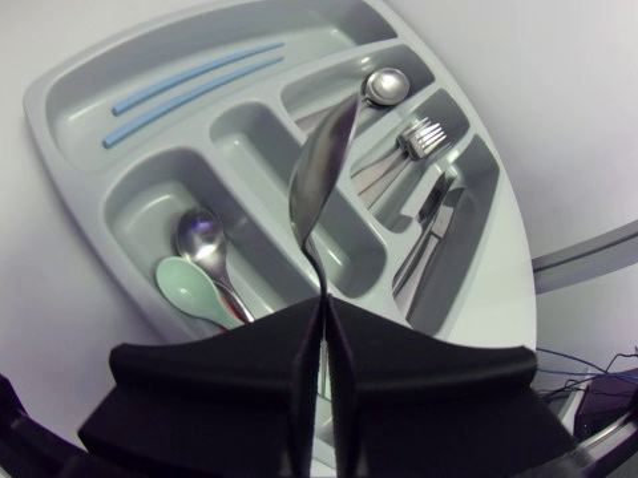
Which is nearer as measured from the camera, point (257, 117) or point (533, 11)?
point (257, 117)

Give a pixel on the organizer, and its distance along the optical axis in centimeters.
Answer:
(89, 80), 12.2 centimeters

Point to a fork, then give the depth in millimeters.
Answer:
(414, 136), 297 millimeters

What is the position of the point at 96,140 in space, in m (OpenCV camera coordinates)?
(-0.135, -0.057, 0.139)

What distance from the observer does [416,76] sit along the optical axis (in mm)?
297

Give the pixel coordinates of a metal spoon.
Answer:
(319, 152)

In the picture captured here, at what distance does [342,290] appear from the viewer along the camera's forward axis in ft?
0.589

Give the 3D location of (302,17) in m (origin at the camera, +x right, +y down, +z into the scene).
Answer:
(-0.019, -0.223, 0.246)

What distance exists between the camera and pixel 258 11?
19.1 cm

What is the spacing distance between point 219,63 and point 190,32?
43mm

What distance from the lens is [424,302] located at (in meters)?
0.221

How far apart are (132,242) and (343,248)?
12.7cm

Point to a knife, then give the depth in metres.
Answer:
(437,218), 0.285 metres

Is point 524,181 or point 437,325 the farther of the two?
point 524,181

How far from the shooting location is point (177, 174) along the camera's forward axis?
5.74 inches

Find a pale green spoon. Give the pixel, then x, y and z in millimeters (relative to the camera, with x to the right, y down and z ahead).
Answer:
(192, 287), at (-64, 25, 143)

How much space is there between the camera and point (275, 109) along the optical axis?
0.161 m

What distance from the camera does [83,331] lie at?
0.113 m

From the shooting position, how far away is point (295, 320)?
7.3cm

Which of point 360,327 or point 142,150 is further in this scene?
point 142,150

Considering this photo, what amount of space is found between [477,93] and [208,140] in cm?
59.4

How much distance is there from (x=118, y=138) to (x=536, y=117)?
67.8 centimetres
